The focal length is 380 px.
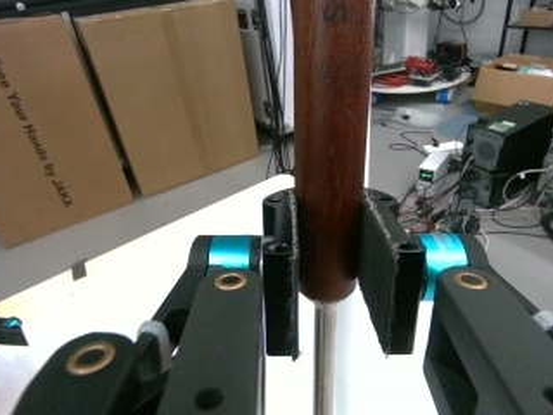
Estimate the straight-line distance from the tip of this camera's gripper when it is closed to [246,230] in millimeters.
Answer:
555

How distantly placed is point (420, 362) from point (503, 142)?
134.4 centimetres

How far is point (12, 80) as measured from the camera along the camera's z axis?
1.674m

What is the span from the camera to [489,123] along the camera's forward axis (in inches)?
60.10

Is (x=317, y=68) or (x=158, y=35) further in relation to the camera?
(x=158, y=35)

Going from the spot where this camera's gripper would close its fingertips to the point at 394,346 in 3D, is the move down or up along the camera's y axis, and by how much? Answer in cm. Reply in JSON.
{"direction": "down", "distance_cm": 2.2}

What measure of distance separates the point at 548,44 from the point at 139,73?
2.783m

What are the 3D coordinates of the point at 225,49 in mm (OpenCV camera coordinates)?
(-284, -887, 2110)

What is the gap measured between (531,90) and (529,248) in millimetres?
1222

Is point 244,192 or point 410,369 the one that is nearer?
point 410,369

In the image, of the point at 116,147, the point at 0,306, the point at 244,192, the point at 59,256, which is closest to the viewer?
the point at 0,306

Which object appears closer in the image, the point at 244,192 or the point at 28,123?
the point at 244,192

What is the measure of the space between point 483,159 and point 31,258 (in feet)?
7.047

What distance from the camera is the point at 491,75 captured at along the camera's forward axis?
2.300 meters

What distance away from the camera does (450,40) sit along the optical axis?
3.169 meters

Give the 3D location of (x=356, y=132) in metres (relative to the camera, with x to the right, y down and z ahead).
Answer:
(0.019, -0.018, 0.089)

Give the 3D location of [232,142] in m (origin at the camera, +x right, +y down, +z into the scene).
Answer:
(-0.275, -0.408, 2.377)

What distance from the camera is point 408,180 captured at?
6.474 ft

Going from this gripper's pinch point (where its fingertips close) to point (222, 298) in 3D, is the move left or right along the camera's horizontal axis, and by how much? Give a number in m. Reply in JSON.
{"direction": "left", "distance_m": 0.022}

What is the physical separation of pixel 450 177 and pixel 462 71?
146.1cm

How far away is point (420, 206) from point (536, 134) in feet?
1.813

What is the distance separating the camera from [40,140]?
1.830 metres

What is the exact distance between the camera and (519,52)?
9.125 ft

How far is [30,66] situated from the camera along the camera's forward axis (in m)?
1.690

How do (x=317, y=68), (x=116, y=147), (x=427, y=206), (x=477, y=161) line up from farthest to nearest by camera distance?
(x=116, y=147) → (x=427, y=206) → (x=477, y=161) → (x=317, y=68)

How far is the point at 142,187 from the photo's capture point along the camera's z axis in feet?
7.163

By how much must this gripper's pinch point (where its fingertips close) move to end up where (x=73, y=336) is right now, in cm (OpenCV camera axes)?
(-28.7, 16.6, 40.1)
